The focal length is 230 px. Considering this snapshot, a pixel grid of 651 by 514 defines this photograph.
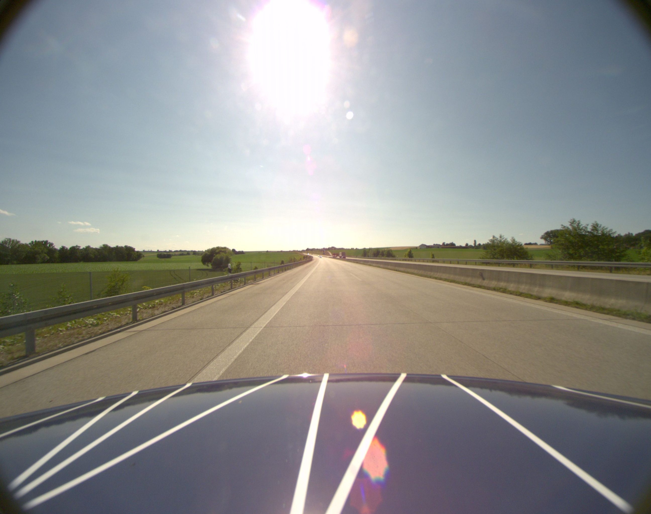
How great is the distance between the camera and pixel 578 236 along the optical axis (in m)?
22.4

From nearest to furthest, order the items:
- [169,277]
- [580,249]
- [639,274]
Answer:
[639,274] < [580,249] < [169,277]

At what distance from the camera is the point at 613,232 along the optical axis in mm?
21432

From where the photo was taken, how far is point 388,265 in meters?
25.6

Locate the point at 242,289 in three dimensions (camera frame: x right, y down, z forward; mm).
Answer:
(-4636, 1648, 12654)

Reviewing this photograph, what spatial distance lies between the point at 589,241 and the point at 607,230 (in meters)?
1.89

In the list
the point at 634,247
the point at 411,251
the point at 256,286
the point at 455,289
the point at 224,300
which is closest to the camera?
the point at 224,300

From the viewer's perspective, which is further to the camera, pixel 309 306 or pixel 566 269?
pixel 566 269

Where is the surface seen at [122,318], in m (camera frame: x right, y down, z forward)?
(-6.13, 1.78, 6.87)

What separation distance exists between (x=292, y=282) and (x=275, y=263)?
17971 millimetres

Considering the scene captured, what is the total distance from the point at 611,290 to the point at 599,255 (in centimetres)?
2431

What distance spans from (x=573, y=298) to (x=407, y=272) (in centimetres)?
1249

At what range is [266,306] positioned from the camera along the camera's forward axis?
781cm

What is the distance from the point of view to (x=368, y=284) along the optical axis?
12907 mm

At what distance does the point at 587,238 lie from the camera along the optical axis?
22434mm

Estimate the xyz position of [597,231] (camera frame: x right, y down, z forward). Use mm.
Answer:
(26022, -2696, 21989)

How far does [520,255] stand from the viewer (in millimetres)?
29242

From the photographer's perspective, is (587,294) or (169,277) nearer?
(587,294)

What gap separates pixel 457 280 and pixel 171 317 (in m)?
12.5

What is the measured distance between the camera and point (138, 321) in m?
6.39

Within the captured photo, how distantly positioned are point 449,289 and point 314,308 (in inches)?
262

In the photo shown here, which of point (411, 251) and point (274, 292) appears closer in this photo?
point (274, 292)

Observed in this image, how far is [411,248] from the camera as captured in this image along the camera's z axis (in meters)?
66.2
